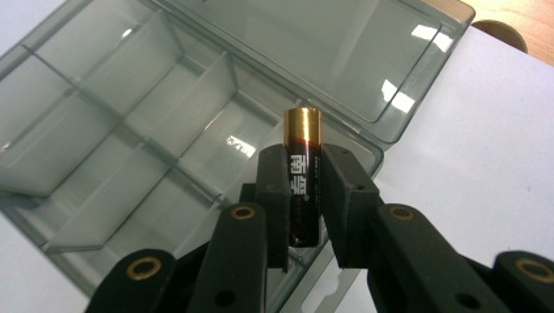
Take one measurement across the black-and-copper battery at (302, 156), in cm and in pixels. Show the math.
Physical size: about 4.9 cm
Edge pixels: (302, 107), (302, 247)
Size in pixels = 247 - 107 = 140 px
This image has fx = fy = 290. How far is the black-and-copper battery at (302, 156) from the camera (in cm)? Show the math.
Distance = focal length * physical size / size in pixels = 290 * 4.9 / 140 = 10.2 cm
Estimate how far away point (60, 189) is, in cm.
17.3
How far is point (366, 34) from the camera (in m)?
0.20
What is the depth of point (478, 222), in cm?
16.4
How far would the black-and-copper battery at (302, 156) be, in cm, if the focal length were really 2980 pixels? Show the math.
Distance = focal length * physical size / size in pixels = 2980 * 4.9 / 140 = 104.3 cm
